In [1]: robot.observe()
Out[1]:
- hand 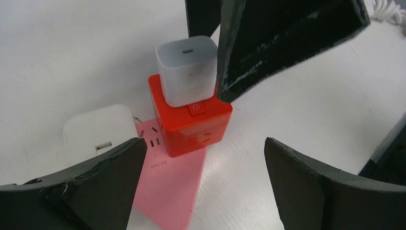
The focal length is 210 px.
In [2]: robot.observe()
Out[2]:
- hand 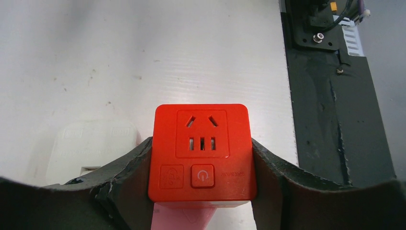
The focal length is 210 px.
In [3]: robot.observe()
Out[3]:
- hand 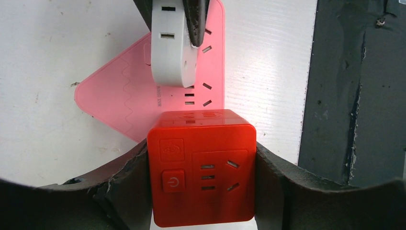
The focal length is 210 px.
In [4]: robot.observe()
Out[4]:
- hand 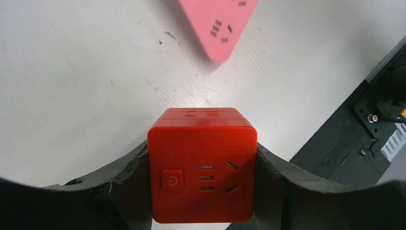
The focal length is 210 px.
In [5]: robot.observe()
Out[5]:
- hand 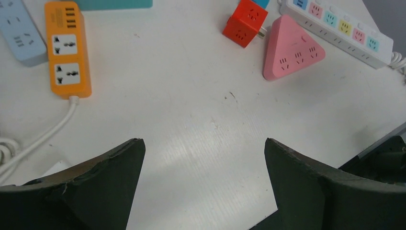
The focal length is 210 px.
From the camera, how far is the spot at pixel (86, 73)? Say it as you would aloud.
thirty-three centimetres
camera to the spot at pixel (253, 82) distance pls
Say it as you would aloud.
forty-three centimetres
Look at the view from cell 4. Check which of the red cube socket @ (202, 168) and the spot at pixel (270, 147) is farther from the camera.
the spot at pixel (270, 147)
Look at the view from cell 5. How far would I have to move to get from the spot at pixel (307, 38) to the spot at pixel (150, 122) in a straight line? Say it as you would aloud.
thirty-six centimetres
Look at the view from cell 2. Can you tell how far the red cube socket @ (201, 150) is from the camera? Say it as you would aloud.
twelve centimetres
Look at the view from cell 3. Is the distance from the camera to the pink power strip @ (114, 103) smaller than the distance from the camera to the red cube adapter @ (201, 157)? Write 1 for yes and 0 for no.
0
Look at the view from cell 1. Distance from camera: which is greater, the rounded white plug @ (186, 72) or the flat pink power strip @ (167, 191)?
the flat pink power strip
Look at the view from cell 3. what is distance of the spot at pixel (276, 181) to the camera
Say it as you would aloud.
eight centimetres
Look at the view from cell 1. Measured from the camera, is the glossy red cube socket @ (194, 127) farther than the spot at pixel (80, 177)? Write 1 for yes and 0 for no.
1
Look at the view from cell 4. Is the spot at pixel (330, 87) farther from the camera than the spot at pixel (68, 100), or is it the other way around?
the spot at pixel (330, 87)
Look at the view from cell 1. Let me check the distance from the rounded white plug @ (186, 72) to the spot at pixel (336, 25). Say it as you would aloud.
nine centimetres
